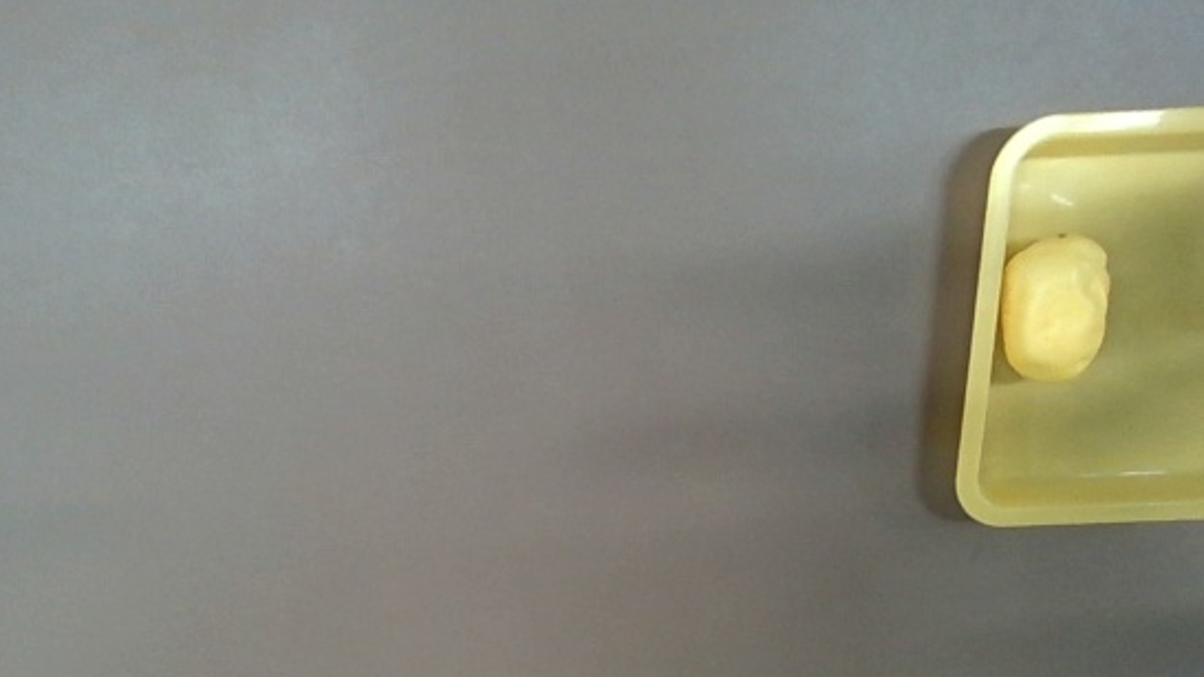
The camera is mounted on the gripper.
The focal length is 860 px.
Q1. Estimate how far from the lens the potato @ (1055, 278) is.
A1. about 51.1 cm

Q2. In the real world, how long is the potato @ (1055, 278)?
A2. about 8.6 cm

